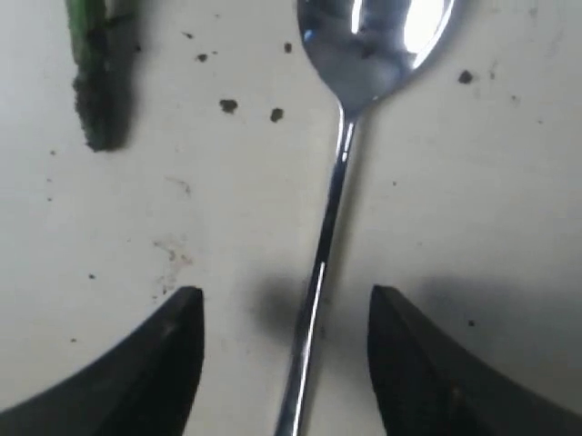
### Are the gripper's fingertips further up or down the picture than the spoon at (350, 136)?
In the picture, the gripper's fingertips appear further down.

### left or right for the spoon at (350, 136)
Right, judging by the image.

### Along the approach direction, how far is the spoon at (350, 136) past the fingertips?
2.1 cm forward.

